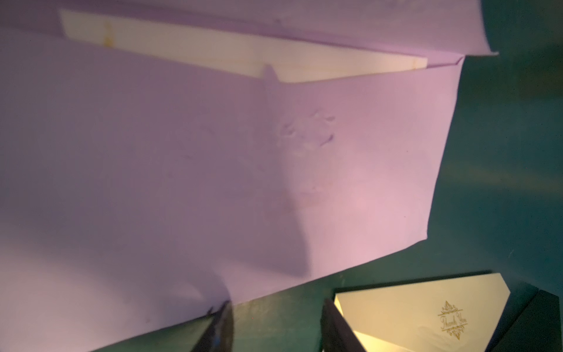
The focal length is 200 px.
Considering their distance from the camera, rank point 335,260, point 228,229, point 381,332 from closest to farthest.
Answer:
point 228,229, point 335,260, point 381,332

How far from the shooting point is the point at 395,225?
12.4cm

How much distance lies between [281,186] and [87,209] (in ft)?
0.229

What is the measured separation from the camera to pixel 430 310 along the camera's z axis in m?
0.155

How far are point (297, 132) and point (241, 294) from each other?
77mm

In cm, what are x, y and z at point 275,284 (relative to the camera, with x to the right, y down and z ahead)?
(-0.2, 4.7, 10.2)

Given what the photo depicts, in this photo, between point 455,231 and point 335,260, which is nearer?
point 335,260

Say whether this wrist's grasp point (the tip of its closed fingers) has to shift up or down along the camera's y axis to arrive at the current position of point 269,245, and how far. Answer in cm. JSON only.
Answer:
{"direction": "up", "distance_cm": 2.4}

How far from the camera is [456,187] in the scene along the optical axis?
139mm

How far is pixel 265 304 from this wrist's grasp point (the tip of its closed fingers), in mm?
12

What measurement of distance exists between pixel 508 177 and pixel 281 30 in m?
0.214

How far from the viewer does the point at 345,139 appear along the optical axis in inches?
3.75

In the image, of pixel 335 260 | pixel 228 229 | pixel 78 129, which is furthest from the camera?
pixel 335 260

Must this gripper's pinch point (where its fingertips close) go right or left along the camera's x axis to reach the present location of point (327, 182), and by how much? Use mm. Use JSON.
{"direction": "right", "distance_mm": 25}

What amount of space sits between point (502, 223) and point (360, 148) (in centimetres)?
18.8

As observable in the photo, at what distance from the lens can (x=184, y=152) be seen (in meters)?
0.072

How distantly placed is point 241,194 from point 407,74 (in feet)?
0.324

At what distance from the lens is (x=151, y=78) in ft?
0.208

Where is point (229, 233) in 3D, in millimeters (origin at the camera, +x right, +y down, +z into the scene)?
(-21, 19, 86)

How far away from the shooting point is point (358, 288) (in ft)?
0.419

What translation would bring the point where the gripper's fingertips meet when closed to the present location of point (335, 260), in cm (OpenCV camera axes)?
(3.3, -1.1, 1.8)

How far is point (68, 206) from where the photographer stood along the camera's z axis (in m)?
0.064

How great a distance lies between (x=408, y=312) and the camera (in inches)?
5.78

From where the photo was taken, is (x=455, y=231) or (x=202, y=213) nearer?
(x=202, y=213)

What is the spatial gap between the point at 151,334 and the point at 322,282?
86 mm

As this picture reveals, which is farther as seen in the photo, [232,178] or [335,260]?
[335,260]

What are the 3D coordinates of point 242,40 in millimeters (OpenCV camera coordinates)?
(-13, -49, 70)
